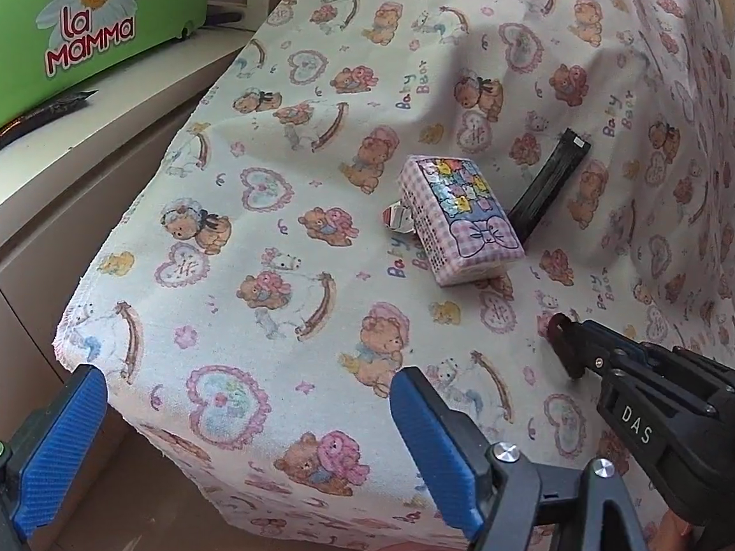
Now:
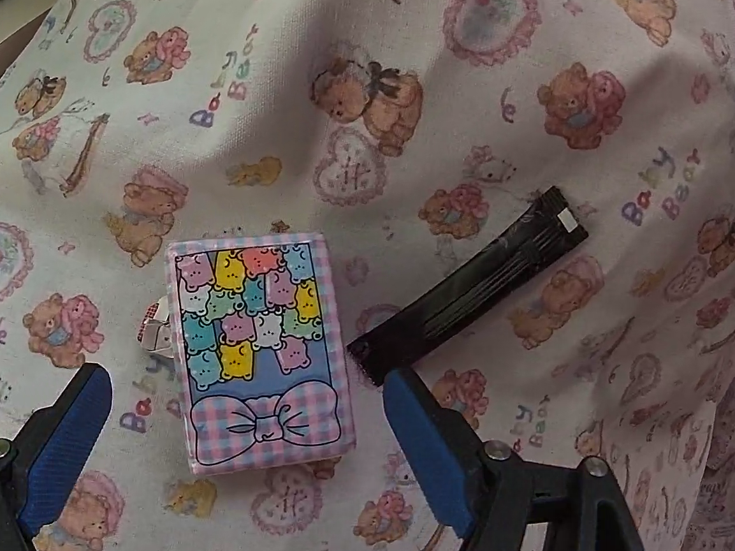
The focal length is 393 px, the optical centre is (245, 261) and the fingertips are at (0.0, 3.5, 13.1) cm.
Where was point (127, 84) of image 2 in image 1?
[338, 94]
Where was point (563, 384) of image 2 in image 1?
[611, 258]
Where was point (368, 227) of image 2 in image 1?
[486, 166]
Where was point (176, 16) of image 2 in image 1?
[359, 60]
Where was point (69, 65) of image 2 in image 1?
[279, 86]
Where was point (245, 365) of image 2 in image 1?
[467, 206]
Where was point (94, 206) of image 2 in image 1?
[333, 159]
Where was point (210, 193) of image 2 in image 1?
[411, 145]
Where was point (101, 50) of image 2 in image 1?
[305, 77]
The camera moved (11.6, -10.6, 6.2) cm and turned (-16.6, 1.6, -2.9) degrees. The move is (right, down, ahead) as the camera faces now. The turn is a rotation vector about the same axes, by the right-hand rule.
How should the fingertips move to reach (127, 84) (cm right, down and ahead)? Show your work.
Same point in image 1: (338, 94)
Lens distortion: too large to triangulate
Depth by eye ≈ 14.7 cm
Right of the camera ≈ -5.0 cm
Down from the camera ≈ -7.4 cm
Offset = (right, down, depth) − fingertips = (-5.0, -7.4, 14.7) − (0.0, 3.5, 13.1) = (-5.0, -10.9, 1.6) cm
Would closing now pinch that exact spot? no
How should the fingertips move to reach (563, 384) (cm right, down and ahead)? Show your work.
Same point in image 1: (611, 258)
Lens distortion: too large to triangulate
Depth by eye ≈ 13.7 cm
Right of the camera ≈ 15.4 cm
Down from the camera ≈ 6.0 cm
Offset = (right, down, depth) − fingertips = (15.4, 6.0, 13.7) − (0.0, 3.5, 13.1) = (15.4, 2.5, 0.6) cm
Would closing now pinch that exact spot? no
